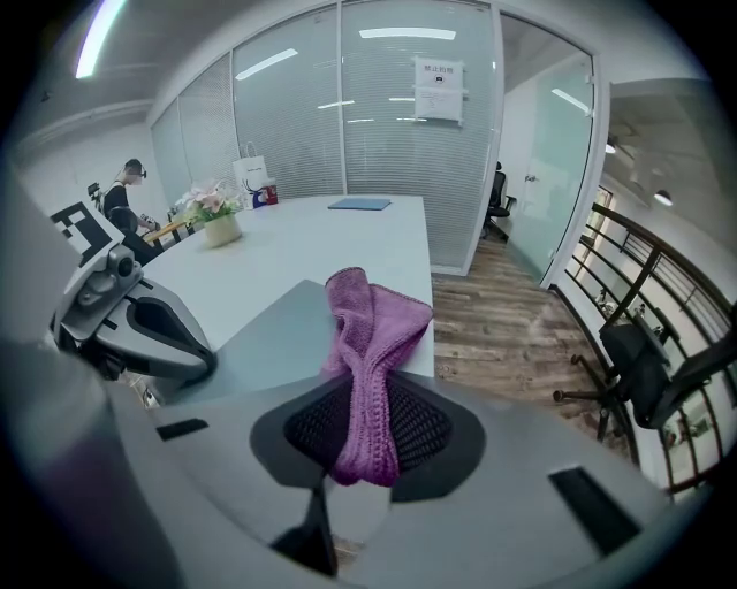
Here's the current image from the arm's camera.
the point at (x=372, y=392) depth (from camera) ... 0.093 m
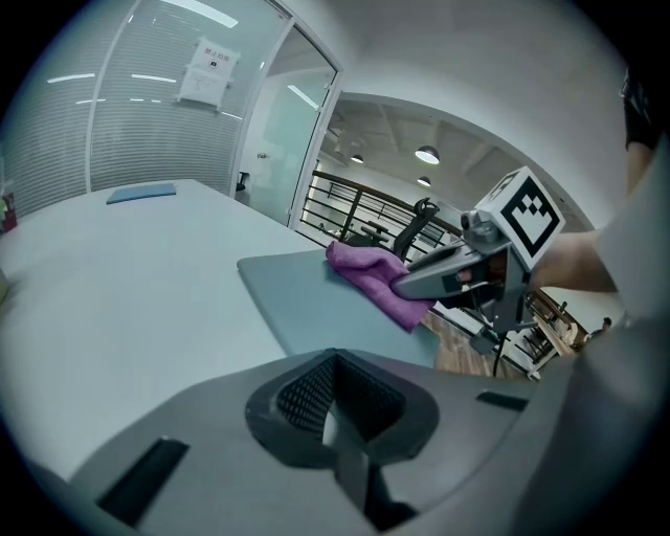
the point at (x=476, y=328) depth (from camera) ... 1.766 m
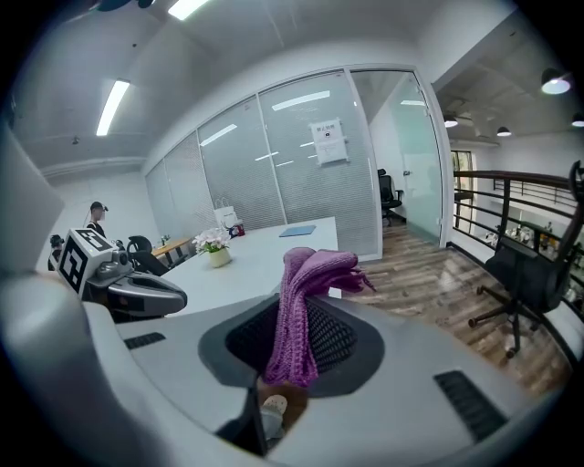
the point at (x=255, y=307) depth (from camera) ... 0.081 m
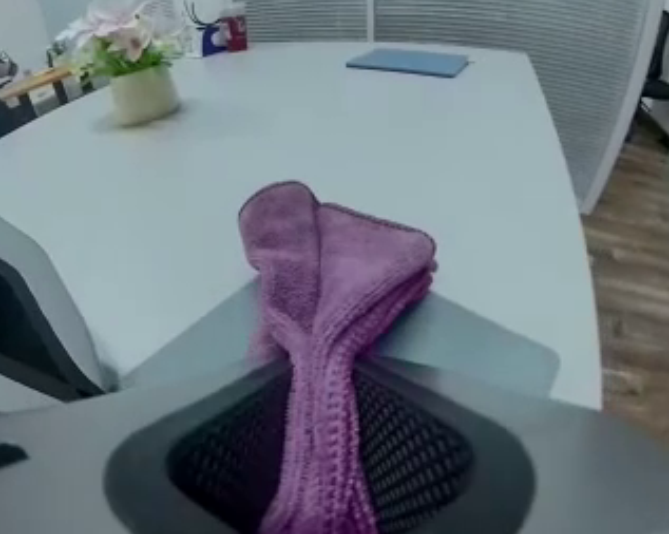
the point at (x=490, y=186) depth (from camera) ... 0.245 m
